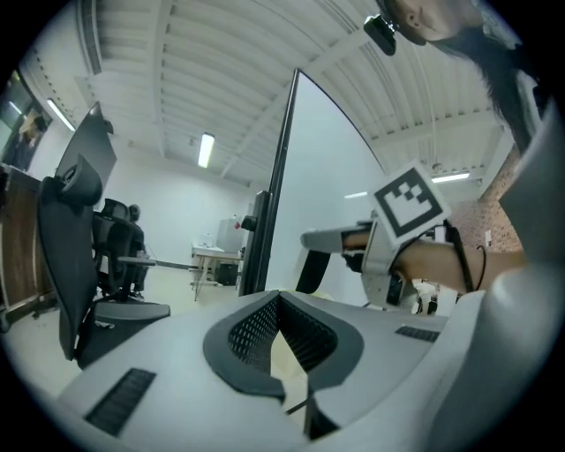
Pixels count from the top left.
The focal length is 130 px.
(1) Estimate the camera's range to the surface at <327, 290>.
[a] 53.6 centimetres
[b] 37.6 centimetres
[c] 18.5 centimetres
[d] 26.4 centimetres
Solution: [b] 37.6 centimetres
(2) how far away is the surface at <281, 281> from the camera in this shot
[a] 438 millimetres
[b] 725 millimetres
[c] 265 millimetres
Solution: [c] 265 millimetres
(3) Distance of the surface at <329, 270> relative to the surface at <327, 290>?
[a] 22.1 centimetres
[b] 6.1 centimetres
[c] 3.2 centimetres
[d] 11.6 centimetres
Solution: [b] 6.1 centimetres
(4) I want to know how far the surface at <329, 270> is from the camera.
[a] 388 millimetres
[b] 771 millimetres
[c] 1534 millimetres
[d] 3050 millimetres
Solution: [a] 388 millimetres
